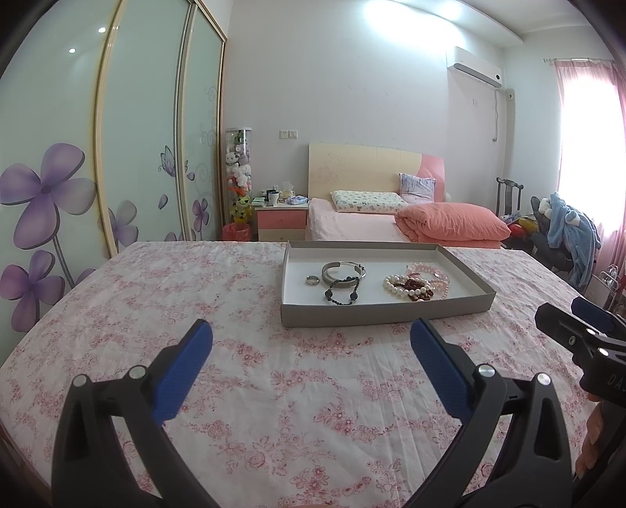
A string stretched from the spot at column 442, row 156 to the shallow grey tray at pixel column 376, row 313 would measure 271 cm.
Between the pink floral tablecloth at pixel column 250, row 383 and the spot at column 165, row 119, the distance is 156 cm.
Looking through the camera, the pink floral tablecloth at pixel column 250, row 383 is about 21 cm away.
The depth of the shallow grey tray at pixel column 376, row 313 is 28 cm.
From the viewpoint of this photo, the spot at column 400, row 151 is 220 cm away.
The spot at column 301, row 228 sits 215 cm from the camera.
